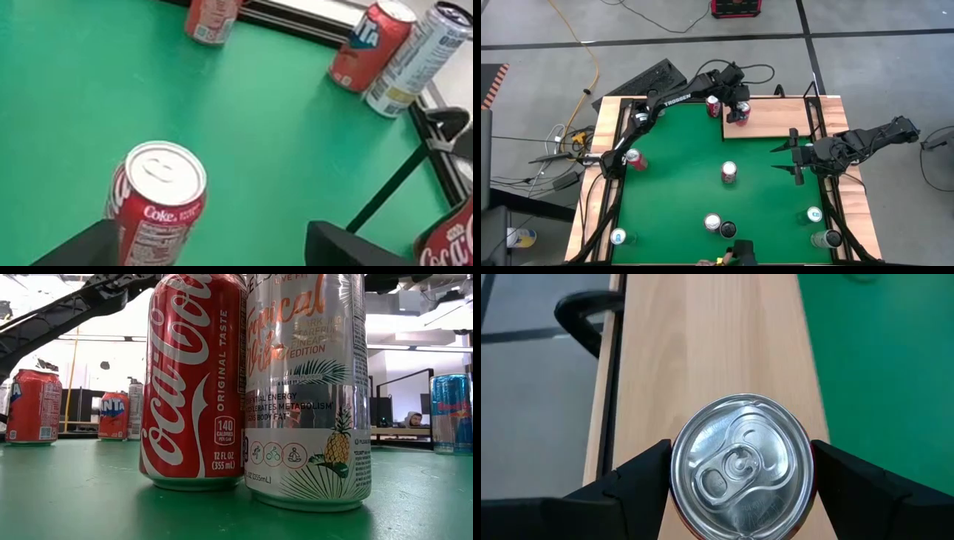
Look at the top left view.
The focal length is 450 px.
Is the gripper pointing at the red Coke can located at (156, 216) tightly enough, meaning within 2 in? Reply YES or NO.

NO

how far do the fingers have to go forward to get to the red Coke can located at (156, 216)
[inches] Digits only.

6.2

